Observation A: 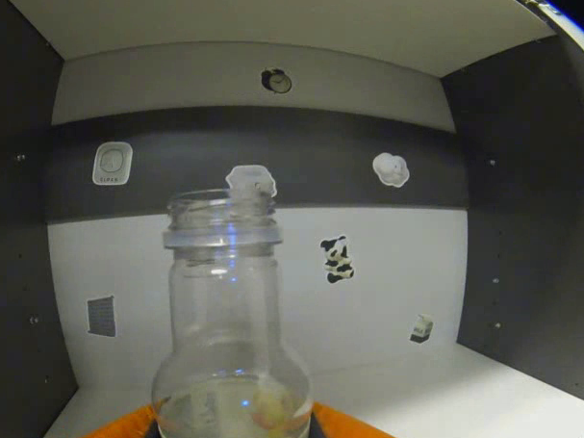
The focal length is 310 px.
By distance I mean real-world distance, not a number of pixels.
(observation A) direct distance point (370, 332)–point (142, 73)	395 millimeters
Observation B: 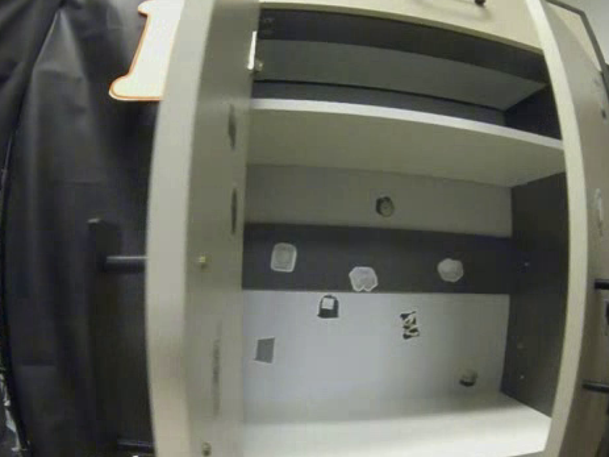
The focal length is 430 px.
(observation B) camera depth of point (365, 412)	566 millimeters
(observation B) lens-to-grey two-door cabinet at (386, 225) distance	683 millimeters
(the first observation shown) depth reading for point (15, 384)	117 millimeters
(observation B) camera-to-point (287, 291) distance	649 millimeters
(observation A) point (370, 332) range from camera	308 millimeters
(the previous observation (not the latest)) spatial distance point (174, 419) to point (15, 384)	165 millimeters
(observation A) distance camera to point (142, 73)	261 millimeters
